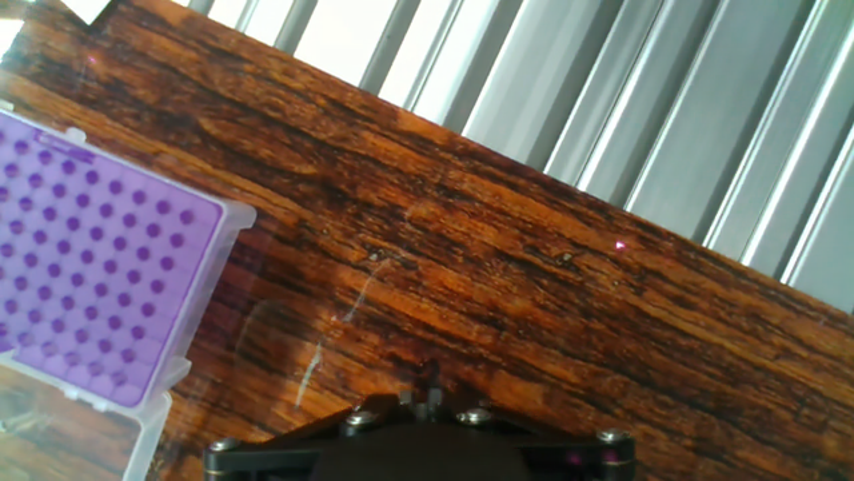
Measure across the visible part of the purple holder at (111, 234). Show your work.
True size: about 8.1 cm
Edge pixels: (38, 372), (123, 162)
Size in the image = sqrt((123 - 38)^2 + (372 - 162)^2) = 227 px
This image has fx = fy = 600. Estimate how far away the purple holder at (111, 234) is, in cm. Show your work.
Depth = focal length * true size / size in the image = 600 * 8.1 / 227 = 21.4 cm
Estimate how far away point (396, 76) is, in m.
0.263
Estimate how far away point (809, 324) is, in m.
0.267
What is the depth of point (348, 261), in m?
0.262
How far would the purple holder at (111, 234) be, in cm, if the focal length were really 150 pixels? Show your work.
Depth = focal length * true size / size in the image = 150 * 8.1 / 227 = 5.4 cm
